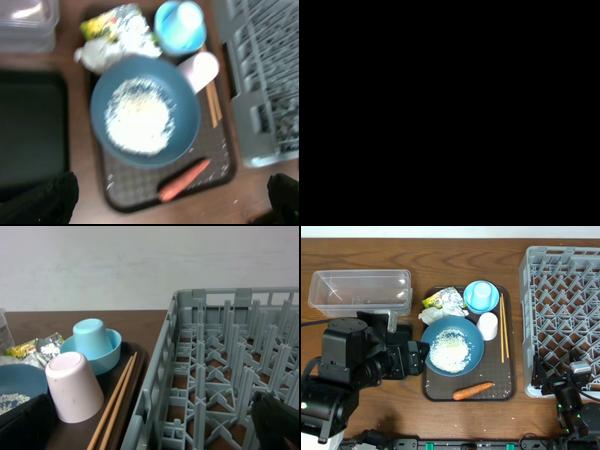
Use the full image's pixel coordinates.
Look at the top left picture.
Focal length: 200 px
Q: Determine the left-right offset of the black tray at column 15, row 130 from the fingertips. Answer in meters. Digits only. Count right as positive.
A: -0.243
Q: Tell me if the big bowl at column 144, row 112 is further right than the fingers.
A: no
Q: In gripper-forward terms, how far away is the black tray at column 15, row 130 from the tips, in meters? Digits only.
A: 0.193
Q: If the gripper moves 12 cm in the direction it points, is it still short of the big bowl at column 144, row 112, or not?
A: yes
